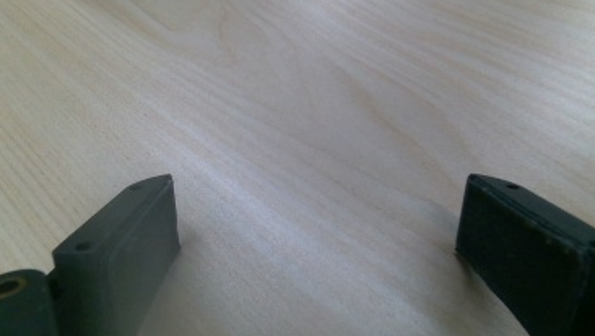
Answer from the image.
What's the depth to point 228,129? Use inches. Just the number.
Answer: 4.8
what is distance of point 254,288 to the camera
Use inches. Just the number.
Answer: 3.8
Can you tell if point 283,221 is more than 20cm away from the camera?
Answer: no
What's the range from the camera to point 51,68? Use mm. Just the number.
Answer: 135
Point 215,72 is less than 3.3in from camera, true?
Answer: no
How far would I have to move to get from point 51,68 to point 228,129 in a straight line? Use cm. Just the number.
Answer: 7.8
